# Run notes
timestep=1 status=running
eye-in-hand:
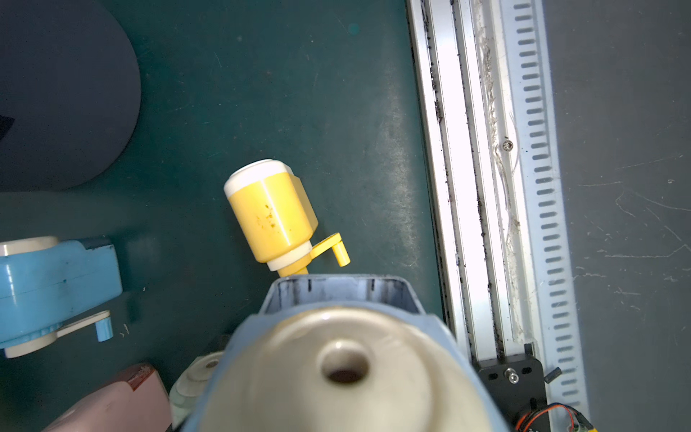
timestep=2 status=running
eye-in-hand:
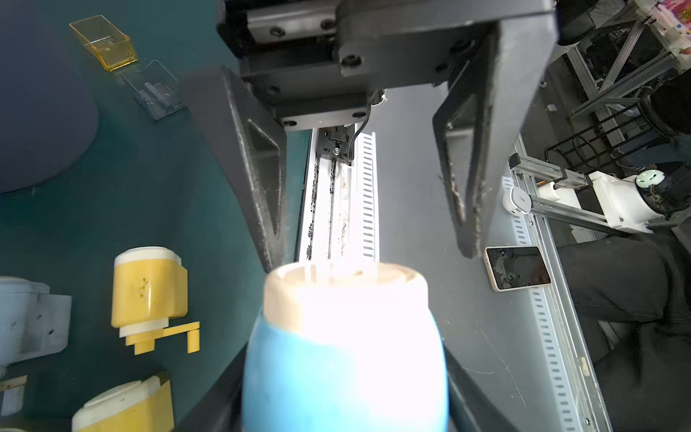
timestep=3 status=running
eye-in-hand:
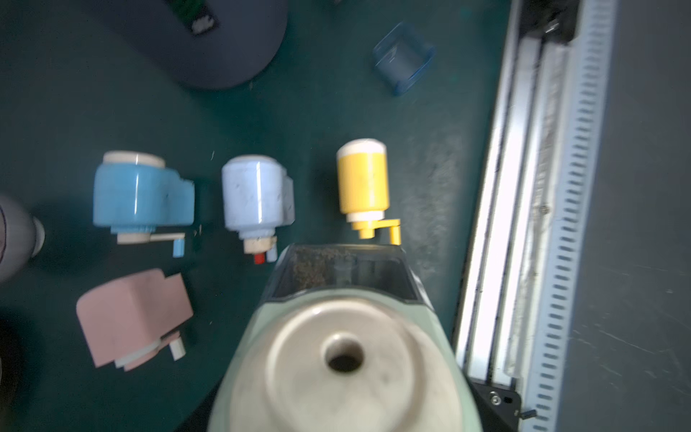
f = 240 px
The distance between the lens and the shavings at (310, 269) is 3.4 inches.
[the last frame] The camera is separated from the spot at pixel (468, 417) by 2.1 inches.
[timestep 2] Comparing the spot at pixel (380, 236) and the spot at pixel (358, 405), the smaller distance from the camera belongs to the spot at pixel (358, 405).
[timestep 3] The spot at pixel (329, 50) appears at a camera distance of 12.3 inches.
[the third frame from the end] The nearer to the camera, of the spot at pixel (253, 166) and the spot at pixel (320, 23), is the spot at pixel (253, 166).
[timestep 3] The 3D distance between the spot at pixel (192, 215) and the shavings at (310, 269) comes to 10.5 inches.
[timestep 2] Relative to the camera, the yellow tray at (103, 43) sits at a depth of 14.2 inches.
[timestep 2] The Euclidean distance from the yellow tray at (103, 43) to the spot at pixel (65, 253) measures 11.7 inches.
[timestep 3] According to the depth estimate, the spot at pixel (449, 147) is 12.0 inches from the camera.
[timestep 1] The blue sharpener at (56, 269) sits 7.5 inches from the camera.
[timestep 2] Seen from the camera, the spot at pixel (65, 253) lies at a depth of 10.6 inches.
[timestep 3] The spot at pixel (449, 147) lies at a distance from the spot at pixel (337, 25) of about 8.2 inches.
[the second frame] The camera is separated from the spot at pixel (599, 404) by 17.1 inches.
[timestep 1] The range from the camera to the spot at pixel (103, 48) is 9.0 inches.
